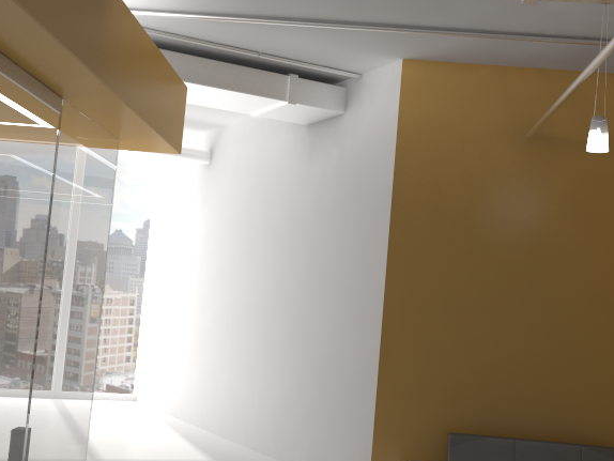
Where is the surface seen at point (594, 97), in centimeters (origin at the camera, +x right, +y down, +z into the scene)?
(294, -136, 973)

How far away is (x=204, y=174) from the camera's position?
14.8m

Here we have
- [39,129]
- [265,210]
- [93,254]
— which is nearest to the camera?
[39,129]

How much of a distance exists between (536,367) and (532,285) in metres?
0.83

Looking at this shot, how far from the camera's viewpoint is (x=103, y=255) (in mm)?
8864

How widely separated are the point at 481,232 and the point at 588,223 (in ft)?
3.54

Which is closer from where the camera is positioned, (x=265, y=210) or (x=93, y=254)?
(x=93, y=254)

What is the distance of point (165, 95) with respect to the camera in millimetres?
8715

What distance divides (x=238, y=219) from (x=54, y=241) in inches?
239

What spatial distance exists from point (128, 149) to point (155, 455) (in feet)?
12.2

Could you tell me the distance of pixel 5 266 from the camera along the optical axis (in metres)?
6.50

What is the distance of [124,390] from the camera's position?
16603mm

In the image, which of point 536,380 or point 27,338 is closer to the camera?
point 27,338

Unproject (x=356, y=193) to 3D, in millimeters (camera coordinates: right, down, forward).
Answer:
(546, -410, 10416)

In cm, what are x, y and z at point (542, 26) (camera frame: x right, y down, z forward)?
(209, -181, 845)

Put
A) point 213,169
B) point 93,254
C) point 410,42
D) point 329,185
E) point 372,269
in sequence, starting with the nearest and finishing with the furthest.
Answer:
point 93,254, point 410,42, point 372,269, point 329,185, point 213,169

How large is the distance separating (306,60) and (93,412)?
23.4ft

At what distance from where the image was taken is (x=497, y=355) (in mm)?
9540

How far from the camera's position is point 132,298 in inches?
659

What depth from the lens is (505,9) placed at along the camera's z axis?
8084 millimetres

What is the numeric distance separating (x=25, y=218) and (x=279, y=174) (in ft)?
19.0

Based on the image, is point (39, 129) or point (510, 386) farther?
point (510, 386)

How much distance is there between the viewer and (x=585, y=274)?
957cm
